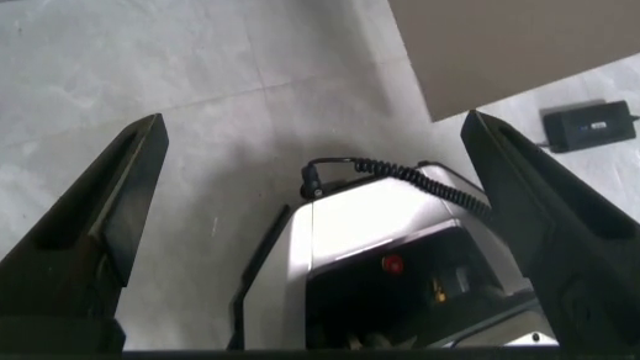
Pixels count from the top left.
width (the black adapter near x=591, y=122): 8.4 centimetres
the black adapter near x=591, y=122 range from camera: 87.5 centimetres
